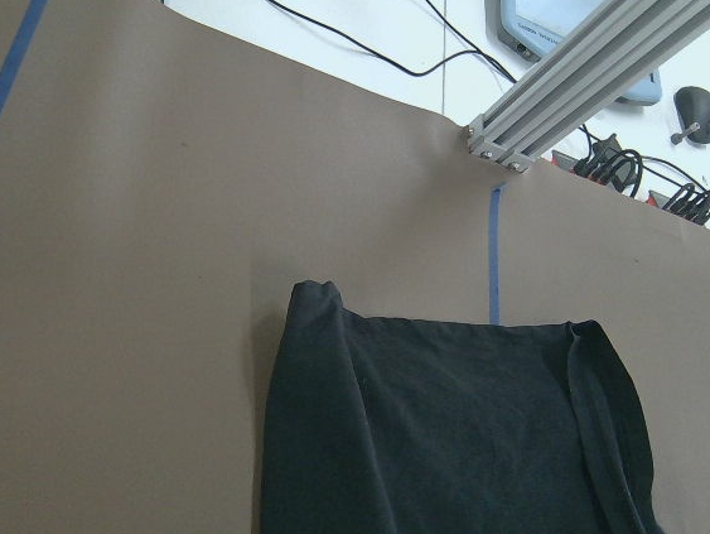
Operator: Please tell me the depth of pixel [508, 533] as seen from the camera. Report lengths in cm. Tell me briefly.
Robot: Pixel [508, 533] sits about 42.4 centimeters away.
Operator: Looking at this photo, what's the depth of pixel [169, 80] (cm)? Tell me briefly.
Robot: Roughly 44.7 centimeters.
Operator: Now find how far pixel [209, 136] is from pixel [536, 331]. Report lengths in cm. Tell me briefly.
Robot: Just about 31.7 centimeters.
Operator: Of the two, pixel [536, 331] and pixel [515, 523], which is closest to the camera? Tell me briefly.
Robot: The closer one is pixel [515, 523].
